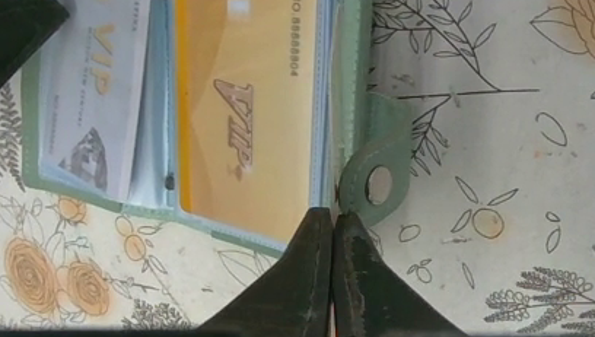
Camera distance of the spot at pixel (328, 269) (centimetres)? 10.6
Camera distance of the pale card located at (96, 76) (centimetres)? 23.8
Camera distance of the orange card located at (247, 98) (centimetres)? 20.1
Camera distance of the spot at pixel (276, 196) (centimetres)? 20.5
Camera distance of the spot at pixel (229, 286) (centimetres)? 24.5
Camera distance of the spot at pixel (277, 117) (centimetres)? 19.7
